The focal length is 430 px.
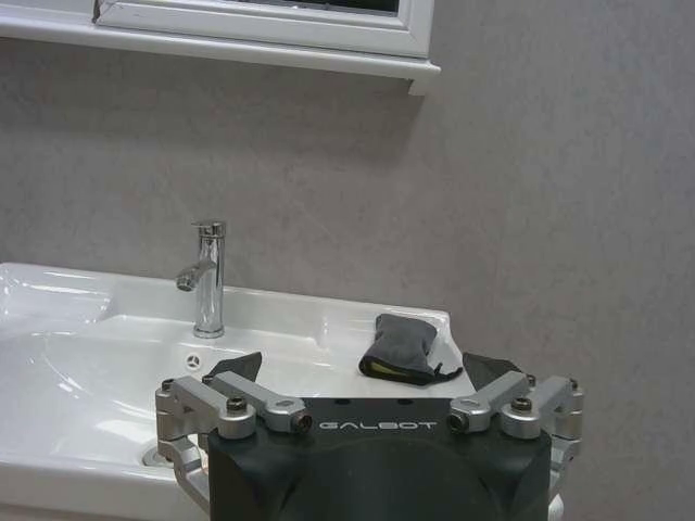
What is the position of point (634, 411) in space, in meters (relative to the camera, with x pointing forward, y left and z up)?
(0.773, -0.538, -0.274)

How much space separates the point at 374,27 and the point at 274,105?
213 mm

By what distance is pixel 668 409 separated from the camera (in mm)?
770

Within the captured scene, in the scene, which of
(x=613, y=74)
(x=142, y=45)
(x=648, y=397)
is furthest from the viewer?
(x=648, y=397)

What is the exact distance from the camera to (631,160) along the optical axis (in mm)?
713

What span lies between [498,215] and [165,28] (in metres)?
0.595

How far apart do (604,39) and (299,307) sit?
0.673 m

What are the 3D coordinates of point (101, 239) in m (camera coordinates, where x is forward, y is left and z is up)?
(0.757, 0.432, 0.043)

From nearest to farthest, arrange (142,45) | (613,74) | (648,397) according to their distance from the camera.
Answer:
1. (142,45)
2. (613,74)
3. (648,397)

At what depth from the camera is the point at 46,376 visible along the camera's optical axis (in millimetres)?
604

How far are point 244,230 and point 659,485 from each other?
904 millimetres

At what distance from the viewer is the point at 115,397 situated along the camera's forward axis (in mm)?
625

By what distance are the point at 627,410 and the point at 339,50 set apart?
800 mm

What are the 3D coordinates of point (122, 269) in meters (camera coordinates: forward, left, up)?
(0.764, 0.398, -0.011)

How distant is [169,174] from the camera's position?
0.737m

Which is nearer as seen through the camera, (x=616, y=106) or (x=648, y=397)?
(x=616, y=106)

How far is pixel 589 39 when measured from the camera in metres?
0.689

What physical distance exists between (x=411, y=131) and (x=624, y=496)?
79.0 cm

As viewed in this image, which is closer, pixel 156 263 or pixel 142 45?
pixel 142 45

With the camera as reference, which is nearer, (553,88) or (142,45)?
(142,45)

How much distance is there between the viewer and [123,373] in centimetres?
64.0

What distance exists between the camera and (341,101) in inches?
28.00

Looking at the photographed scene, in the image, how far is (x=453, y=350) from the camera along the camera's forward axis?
634mm
